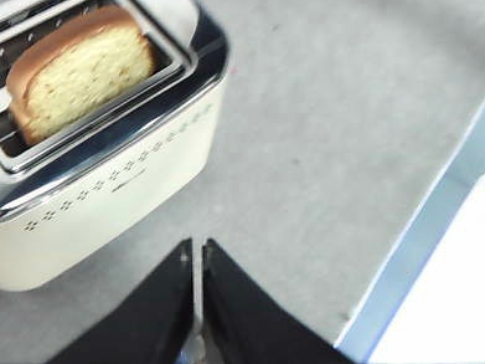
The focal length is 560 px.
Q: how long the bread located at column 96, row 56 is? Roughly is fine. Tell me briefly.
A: Looks like 10 centimetres.
